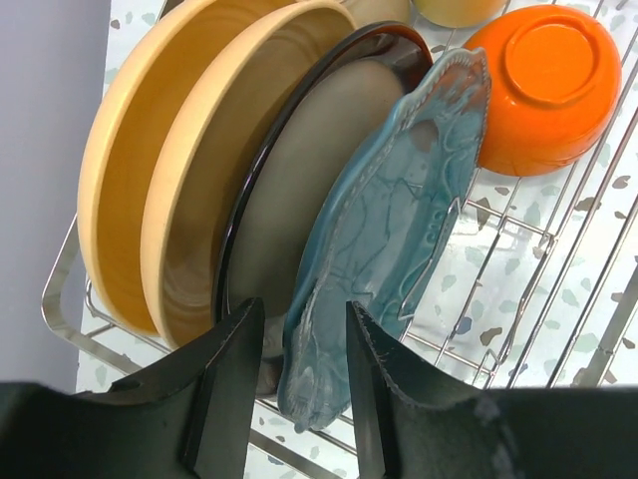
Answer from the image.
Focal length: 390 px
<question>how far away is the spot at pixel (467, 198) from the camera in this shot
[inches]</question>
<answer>12.1</answer>
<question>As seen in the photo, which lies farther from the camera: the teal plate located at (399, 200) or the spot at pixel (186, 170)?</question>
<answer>teal plate located at (399, 200)</answer>
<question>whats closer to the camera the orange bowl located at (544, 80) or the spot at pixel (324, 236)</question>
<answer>spot at pixel (324, 236)</answer>
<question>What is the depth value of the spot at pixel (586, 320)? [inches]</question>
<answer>11.6</answer>
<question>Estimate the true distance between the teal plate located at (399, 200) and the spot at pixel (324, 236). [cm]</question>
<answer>9.5</answer>
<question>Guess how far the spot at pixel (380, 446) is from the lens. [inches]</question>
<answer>2.5</answer>
